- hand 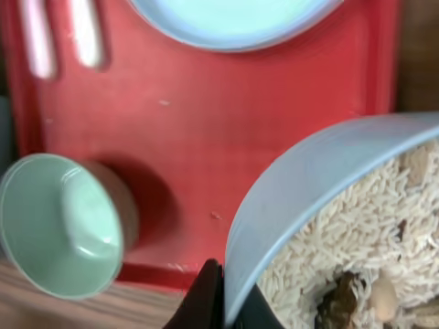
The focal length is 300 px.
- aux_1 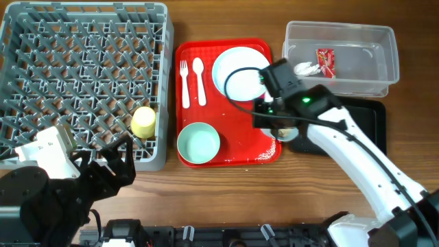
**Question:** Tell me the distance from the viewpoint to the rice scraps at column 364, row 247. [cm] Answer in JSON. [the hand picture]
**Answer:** {"value_cm": 11.8}

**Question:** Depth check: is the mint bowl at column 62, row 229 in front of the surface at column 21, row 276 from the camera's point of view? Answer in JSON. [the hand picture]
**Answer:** {"value": true}

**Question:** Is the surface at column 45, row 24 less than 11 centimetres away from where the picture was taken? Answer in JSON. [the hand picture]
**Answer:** {"value": false}

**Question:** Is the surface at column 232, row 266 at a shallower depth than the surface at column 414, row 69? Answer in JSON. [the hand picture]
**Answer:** {"value": true}

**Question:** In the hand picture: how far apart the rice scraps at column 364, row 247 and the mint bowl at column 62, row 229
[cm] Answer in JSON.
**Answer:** {"value_cm": 26.2}

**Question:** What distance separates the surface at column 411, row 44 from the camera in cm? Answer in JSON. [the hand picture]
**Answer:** {"value_cm": 18.8}

